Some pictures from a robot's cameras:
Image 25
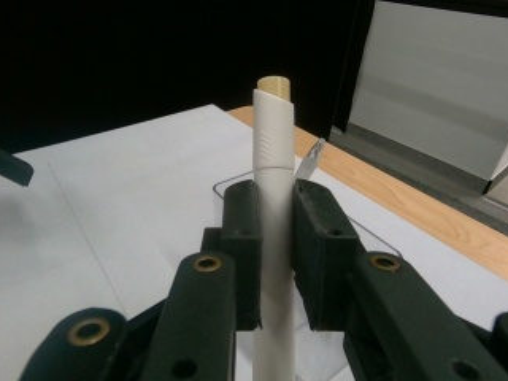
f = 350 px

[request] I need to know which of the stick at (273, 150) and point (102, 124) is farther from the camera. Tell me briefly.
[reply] Point (102, 124), I'd say.
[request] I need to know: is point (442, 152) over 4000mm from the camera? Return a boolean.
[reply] False
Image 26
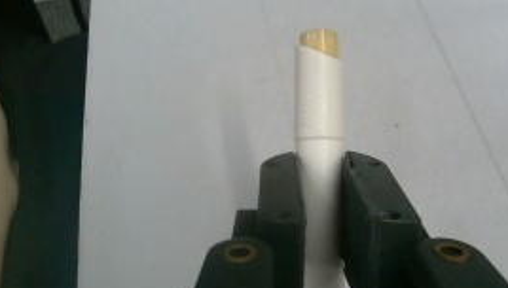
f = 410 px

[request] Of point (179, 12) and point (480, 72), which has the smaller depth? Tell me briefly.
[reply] Should be point (480, 72).
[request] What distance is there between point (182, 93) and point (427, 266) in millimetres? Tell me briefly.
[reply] Estimated: 186mm.
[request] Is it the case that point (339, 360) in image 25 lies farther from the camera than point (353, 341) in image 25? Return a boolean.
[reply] True
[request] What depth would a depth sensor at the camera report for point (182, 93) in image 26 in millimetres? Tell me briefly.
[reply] Maybe 231mm.
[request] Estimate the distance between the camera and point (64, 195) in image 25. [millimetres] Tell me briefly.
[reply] Estimated at 401mm.
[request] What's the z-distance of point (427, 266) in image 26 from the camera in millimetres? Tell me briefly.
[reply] 65mm or so.
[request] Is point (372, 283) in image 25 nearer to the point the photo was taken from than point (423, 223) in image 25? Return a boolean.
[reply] True
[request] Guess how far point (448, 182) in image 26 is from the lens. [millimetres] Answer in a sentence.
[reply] I'd say 188mm.
